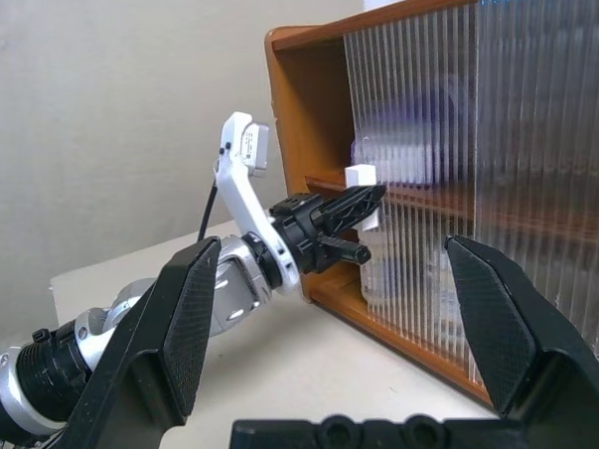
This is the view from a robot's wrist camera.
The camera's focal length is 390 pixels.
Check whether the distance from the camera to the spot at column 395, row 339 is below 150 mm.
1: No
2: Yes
1
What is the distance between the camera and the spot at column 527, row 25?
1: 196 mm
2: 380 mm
1
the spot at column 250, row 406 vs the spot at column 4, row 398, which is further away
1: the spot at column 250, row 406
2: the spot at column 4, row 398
1
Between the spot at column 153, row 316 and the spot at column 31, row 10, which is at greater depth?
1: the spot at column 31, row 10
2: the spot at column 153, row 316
1
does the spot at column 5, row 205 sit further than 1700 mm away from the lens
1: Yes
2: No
2
